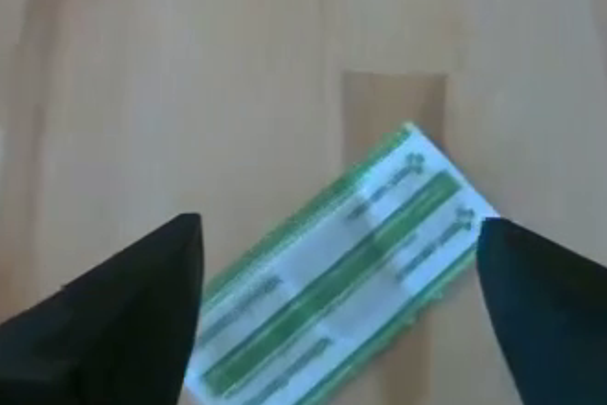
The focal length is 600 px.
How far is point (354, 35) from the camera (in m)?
0.18
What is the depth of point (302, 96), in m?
0.17
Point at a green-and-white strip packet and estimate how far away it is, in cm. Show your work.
Location: (341, 291)
Edges: (269, 235), (384, 347)
Size in the image = √((384 − 269)² + (347 − 235)²) = 161 px
Physical size ≈ 4.1 cm
Distance = focal length × physical size / size in the image = 600 × 4.1 / 161 = 15.3 cm
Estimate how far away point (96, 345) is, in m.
0.06
